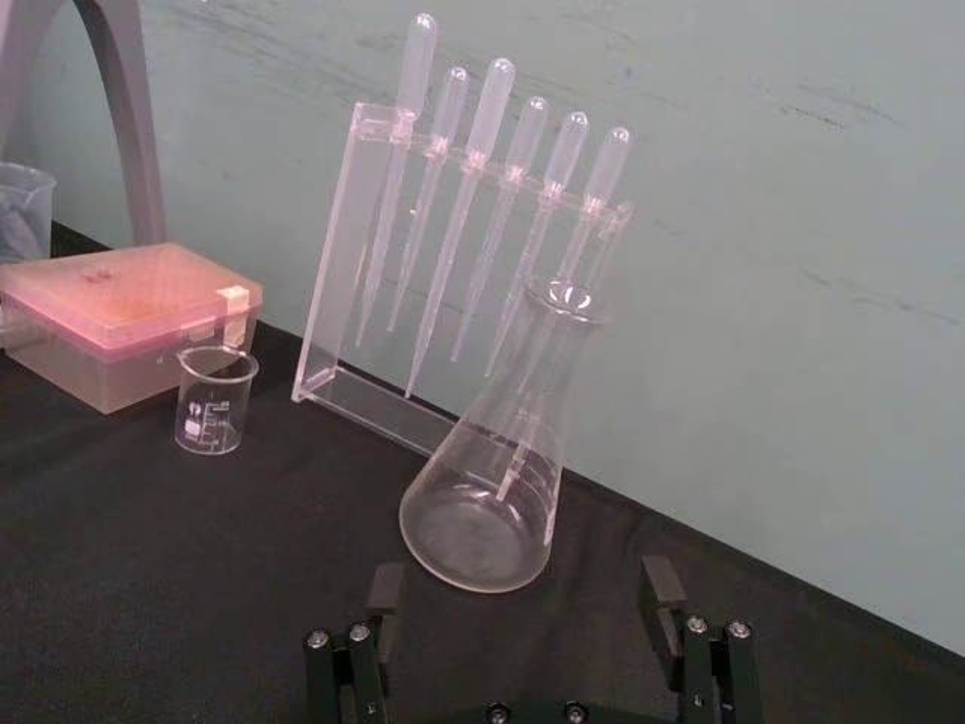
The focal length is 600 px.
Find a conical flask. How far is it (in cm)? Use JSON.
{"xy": [477, 513], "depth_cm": 33.2}
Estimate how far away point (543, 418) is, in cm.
29.3
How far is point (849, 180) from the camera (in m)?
0.531
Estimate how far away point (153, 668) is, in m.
0.220
